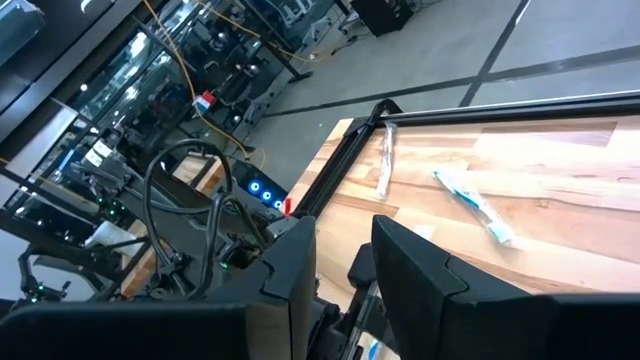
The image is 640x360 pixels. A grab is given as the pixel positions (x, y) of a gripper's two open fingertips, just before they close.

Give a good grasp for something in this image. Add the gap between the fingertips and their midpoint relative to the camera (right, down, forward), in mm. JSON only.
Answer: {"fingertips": [[470, 216], [493, 198]], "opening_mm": 38, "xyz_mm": [224, 41, 444]}

